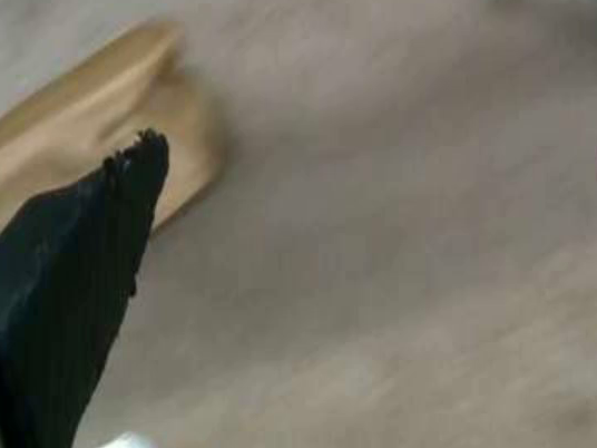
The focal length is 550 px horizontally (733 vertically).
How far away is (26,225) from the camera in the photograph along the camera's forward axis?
9.3cm

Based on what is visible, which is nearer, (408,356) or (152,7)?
(408,356)

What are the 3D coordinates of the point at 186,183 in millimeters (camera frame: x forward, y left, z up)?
(340, 68, 19)

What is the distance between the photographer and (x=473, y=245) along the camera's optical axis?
1.080 ft

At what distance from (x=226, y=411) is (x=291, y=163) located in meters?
0.128

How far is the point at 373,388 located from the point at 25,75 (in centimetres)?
32.0

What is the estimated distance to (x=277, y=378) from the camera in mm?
313

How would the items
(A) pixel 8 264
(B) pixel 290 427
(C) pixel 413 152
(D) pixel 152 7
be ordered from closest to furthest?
1. (A) pixel 8 264
2. (B) pixel 290 427
3. (C) pixel 413 152
4. (D) pixel 152 7

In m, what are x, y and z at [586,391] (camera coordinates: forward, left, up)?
(0.286, -0.156, -0.068)

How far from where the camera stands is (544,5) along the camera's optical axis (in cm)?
40.0

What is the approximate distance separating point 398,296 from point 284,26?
19.1cm

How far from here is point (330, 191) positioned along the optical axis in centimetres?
35.7

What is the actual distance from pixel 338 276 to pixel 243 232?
0.065m

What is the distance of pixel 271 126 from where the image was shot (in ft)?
1.256

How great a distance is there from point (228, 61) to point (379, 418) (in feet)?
0.745

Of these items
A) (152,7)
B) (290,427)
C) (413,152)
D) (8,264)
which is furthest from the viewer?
(152,7)

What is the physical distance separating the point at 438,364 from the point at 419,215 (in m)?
0.074

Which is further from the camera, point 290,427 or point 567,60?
point 567,60

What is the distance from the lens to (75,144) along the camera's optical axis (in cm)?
32.7

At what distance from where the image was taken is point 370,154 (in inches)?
14.35

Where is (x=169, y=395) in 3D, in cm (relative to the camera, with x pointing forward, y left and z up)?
(31.7, 7.1, -7.1)

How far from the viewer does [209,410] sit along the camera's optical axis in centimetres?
31.1

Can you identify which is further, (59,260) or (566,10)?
(566,10)
